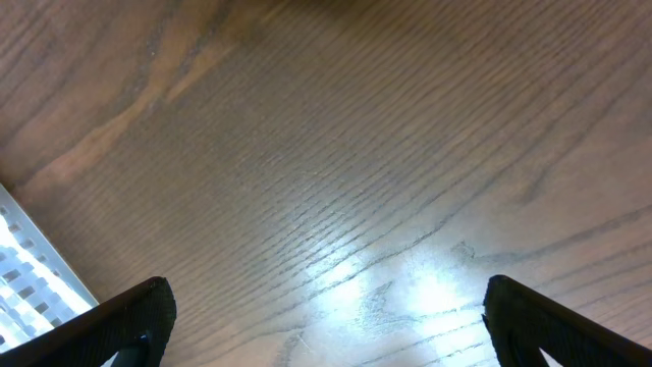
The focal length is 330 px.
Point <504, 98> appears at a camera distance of 18.9 cm.
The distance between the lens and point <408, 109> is 19.5 cm.
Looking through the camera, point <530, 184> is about 20.1 cm away.
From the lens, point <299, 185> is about 21.3 cm away.
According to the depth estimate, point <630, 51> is 17.7 cm from the camera.
